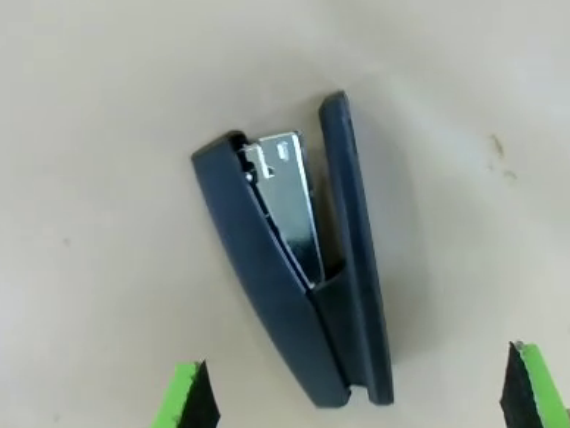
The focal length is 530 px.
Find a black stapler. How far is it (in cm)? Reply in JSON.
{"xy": [320, 311], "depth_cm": 19.9}
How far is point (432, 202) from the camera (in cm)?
21.7
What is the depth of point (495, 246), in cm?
22.1
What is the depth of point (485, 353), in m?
0.229
